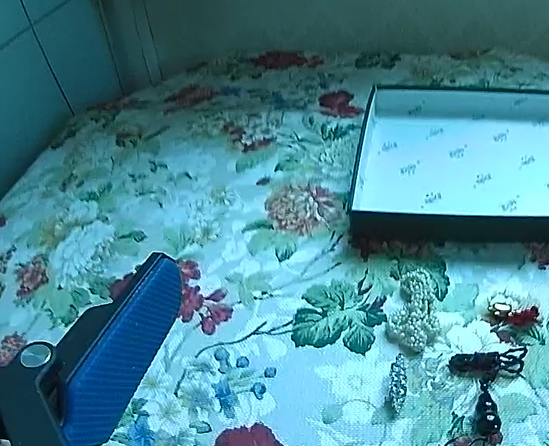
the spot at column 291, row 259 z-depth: 40 cm
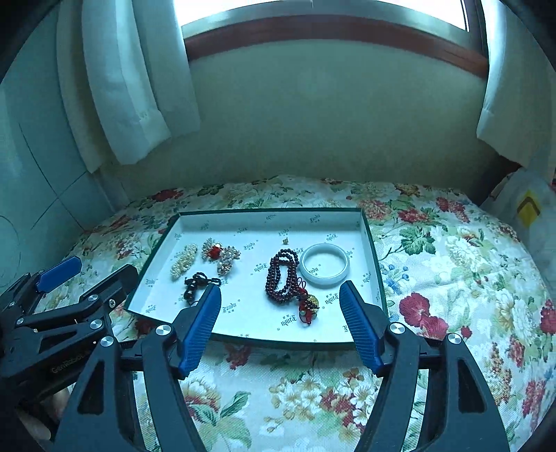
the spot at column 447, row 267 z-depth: 25 cm
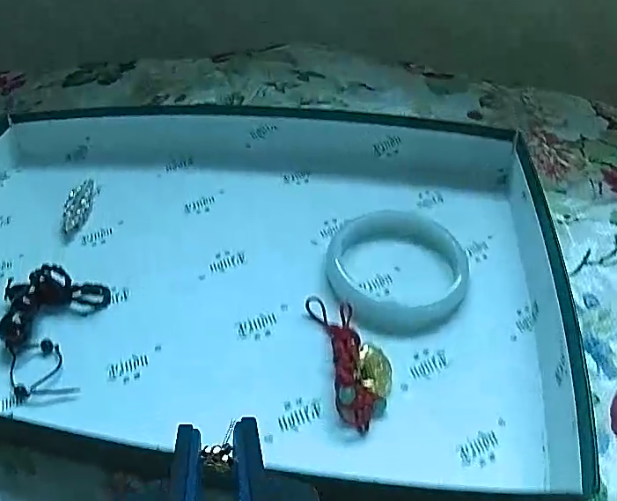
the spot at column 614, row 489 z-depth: 18 cm
